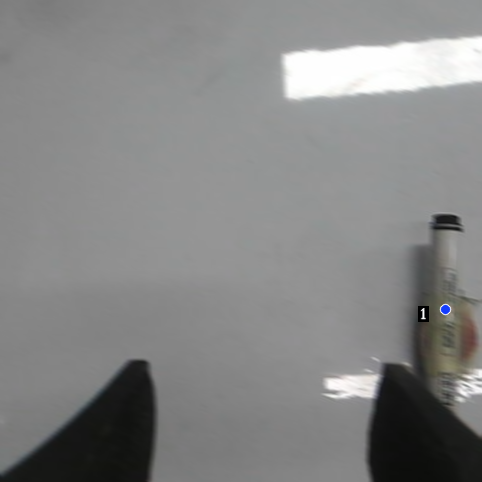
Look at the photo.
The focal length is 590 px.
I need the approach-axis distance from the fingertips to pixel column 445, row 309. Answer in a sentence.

To be level with pixel column 445, row 309, the gripper must still advance 17.5 cm.

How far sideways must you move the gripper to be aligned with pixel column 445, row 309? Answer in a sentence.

I need to move sideways to line up with pixel column 445, row 309, and the move is 9.6 cm right.

